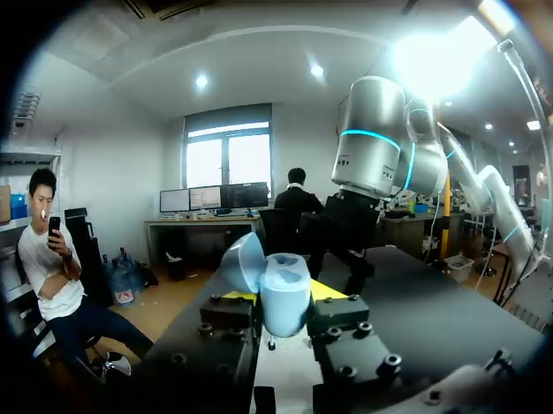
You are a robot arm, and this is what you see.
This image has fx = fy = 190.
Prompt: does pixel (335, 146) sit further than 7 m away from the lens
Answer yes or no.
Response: No

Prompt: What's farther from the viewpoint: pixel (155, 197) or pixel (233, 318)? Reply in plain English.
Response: pixel (155, 197)

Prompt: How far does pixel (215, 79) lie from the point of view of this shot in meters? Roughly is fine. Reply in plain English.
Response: About 2.1 m.

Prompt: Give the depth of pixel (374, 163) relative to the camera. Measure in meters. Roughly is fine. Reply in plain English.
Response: 0.2 m or so.

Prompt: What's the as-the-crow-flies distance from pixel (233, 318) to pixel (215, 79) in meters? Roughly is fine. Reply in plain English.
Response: ~2.9 m

